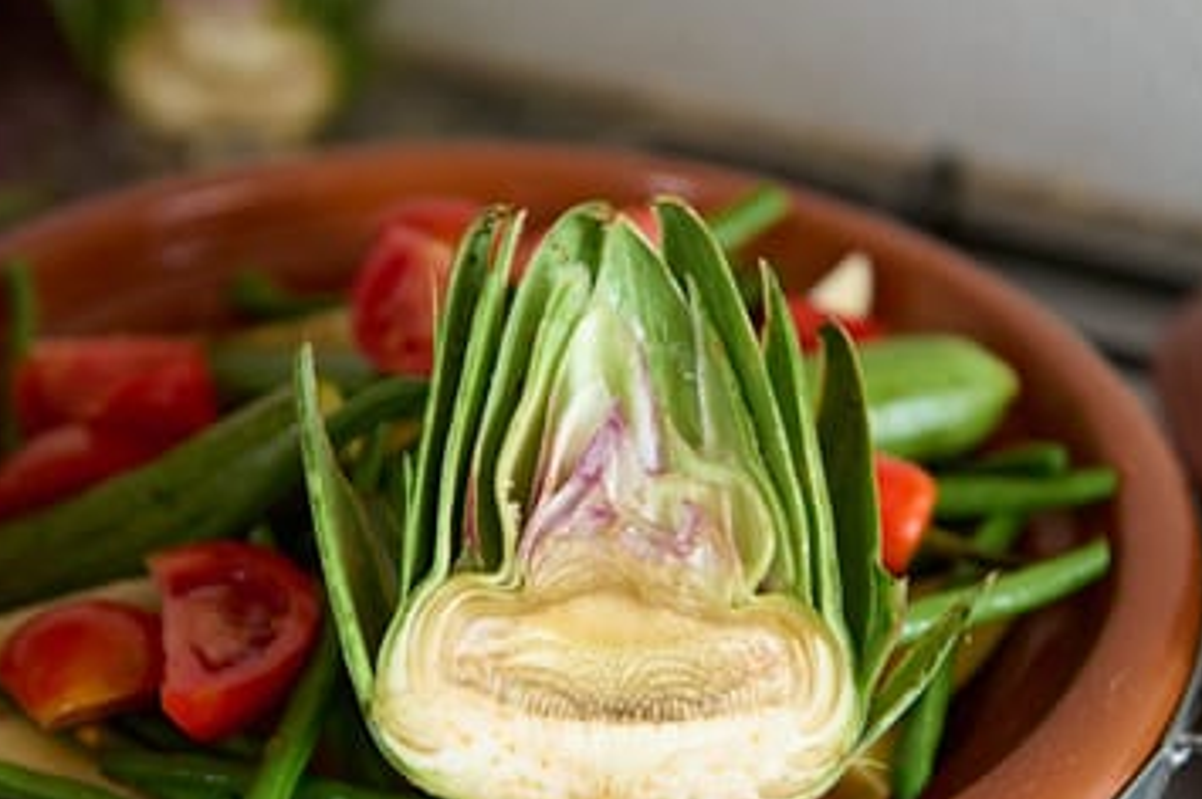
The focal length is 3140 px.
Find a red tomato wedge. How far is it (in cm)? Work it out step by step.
Pixel: (231, 634)
Opposite edges: (211, 739), (245, 543)
Span in pixels = √((245 − 211)² + (739 − 543)²) = 199 px
True span ≈ 3.8 cm
Depth = focal length × true span ÷ span in pixels = 3140 × 3.8 ÷ 199 = 60.0 cm
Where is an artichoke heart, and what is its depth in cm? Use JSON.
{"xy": [614, 543], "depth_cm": 54.9}
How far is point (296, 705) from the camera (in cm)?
58.1
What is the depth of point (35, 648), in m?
0.602
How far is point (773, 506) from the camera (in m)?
0.547
